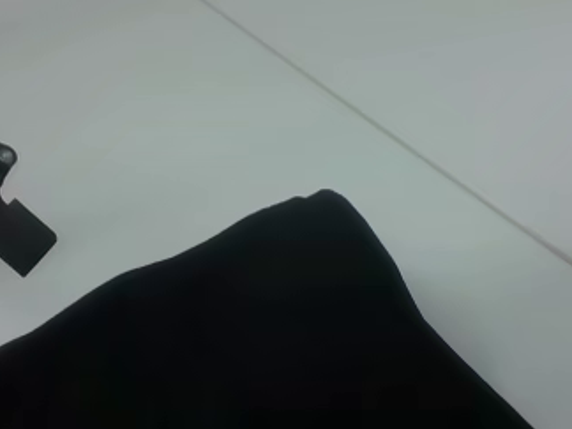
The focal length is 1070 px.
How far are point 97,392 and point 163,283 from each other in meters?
0.059

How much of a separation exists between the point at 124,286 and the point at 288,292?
0.066m

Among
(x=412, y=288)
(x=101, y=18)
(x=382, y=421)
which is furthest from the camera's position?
(x=101, y=18)

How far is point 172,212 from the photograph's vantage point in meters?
0.485

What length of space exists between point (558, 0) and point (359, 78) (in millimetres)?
143

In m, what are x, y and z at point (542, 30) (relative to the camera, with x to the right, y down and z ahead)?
(0.142, -0.101, 0.606)

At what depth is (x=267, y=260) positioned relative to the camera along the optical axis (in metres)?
0.435

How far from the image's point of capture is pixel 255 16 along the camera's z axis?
63.2 centimetres

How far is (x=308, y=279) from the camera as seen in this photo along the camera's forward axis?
0.427m

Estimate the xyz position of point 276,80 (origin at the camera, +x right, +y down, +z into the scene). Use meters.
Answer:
(-0.005, -0.072, 0.575)

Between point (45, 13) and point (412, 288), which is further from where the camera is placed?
point (45, 13)

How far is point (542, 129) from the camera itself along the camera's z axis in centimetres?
52.9

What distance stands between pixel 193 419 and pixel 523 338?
0.438 ft

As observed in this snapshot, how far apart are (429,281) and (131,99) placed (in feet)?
0.672

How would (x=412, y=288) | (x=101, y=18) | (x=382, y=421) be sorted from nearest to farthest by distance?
(x=382, y=421)
(x=412, y=288)
(x=101, y=18)

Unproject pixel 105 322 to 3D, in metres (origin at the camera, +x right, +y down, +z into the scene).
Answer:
(-0.070, 0.042, 0.411)

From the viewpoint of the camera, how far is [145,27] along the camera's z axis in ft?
2.050

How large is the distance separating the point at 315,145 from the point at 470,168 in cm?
7.6

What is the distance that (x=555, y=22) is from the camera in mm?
612

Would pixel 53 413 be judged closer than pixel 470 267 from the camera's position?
Yes

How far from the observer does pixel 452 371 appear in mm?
395

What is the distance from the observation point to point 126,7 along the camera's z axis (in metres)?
0.646
